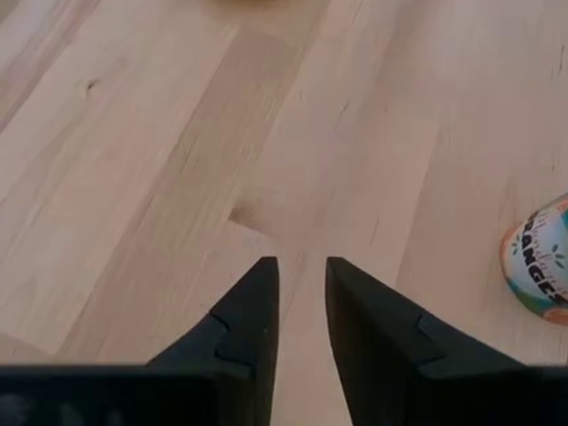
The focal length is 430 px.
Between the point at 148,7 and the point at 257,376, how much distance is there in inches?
11.15

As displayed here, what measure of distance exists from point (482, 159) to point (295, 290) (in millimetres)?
141

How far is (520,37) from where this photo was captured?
30.5 cm

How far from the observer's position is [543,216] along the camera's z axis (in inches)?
8.58

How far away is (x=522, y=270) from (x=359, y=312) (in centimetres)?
17.9

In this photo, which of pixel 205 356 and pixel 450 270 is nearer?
pixel 205 356

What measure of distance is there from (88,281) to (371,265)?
0.147 metres

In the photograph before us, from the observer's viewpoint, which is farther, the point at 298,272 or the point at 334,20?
the point at 334,20

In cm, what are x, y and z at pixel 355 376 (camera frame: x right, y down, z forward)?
(1.4, 3.2, 8.6)

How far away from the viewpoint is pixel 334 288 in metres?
0.098

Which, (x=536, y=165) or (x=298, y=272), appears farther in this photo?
(x=536, y=165)

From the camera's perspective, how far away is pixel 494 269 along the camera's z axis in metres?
0.239

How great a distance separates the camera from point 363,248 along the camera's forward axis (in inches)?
9.27

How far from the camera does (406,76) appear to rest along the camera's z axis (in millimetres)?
282

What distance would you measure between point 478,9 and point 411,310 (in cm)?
30.6

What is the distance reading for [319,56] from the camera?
0.281 meters

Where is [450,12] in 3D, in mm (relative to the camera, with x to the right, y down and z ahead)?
(116, -141, 308)

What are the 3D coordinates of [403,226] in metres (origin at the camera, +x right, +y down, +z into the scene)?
(0.066, 0.008, 0.243)

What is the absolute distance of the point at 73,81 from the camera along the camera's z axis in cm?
25.5

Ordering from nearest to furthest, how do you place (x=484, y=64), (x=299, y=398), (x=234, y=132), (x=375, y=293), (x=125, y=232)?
(x=375, y=293) < (x=299, y=398) < (x=125, y=232) < (x=234, y=132) < (x=484, y=64)

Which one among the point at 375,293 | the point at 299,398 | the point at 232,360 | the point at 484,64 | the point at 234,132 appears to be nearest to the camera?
the point at 232,360

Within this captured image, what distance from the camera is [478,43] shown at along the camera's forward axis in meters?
0.299

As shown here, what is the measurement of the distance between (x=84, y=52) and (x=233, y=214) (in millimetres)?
143
